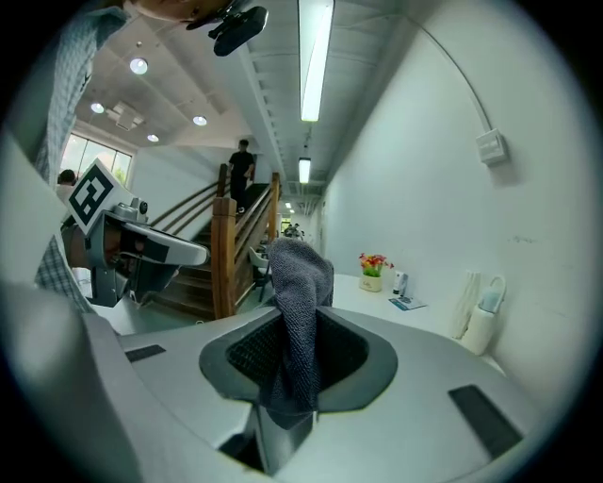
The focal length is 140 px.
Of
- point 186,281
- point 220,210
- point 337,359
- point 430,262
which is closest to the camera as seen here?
point 337,359

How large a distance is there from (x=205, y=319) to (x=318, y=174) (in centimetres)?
390.3

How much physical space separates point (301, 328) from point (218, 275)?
1281mm

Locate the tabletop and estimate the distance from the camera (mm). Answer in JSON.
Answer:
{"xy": [418, 317], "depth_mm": 409}

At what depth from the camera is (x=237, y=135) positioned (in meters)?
2.646

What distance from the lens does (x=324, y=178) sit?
12.251 feet

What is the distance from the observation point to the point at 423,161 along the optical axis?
524mm

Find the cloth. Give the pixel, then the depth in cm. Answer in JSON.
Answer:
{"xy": [300, 303], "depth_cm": 9.1}

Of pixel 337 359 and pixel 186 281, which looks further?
pixel 186 281

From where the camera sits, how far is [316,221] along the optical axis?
4097 mm

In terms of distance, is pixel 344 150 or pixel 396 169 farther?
pixel 344 150

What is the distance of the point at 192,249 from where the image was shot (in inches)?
5.55

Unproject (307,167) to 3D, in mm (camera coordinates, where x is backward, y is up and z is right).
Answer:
(-2552, 1372, 113)

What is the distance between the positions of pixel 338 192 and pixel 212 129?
2.909 metres

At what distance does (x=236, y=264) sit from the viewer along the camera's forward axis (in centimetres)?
147.9

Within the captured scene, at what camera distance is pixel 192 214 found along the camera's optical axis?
2.377 metres

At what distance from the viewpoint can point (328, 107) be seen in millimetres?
1382

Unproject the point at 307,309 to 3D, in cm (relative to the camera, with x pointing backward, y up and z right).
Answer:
(-9.0, -4.7, 0.4)

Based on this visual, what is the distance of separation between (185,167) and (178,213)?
2.861 ft
